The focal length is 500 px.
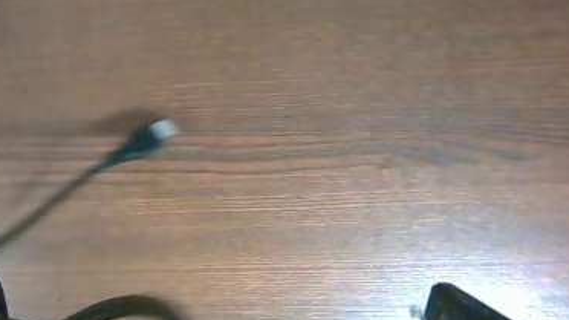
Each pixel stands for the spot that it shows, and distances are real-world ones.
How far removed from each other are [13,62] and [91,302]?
197 millimetres

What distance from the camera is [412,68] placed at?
376 mm

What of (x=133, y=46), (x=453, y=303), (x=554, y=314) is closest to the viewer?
(x=453, y=303)

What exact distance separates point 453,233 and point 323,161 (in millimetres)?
107

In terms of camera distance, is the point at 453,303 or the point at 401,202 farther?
the point at 401,202

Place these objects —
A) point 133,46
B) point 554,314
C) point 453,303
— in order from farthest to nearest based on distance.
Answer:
1. point 554,314
2. point 133,46
3. point 453,303

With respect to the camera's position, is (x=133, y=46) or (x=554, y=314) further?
(x=554, y=314)

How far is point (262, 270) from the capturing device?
37.9 cm

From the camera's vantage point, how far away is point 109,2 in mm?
362

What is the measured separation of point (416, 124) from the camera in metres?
0.378

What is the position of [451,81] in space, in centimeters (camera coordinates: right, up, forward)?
(12.1, 5.8, 37.8)

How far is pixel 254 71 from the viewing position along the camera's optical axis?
0.370m

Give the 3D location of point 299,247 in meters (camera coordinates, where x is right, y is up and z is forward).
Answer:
(0.009, -0.064, 0.379)

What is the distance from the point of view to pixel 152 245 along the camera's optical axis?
374 mm

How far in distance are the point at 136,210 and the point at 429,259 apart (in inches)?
8.62

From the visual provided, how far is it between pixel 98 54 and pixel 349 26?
19.1 cm

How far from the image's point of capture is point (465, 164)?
1.251 feet

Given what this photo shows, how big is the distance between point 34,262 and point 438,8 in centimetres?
36.1

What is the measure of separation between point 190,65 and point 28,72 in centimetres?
12.8

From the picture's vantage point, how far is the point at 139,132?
368 mm

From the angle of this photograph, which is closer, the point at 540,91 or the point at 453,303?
the point at 453,303

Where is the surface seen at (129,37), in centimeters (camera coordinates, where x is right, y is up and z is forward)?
(-11.9, 9.4, 36.4)

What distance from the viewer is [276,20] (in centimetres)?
36.9
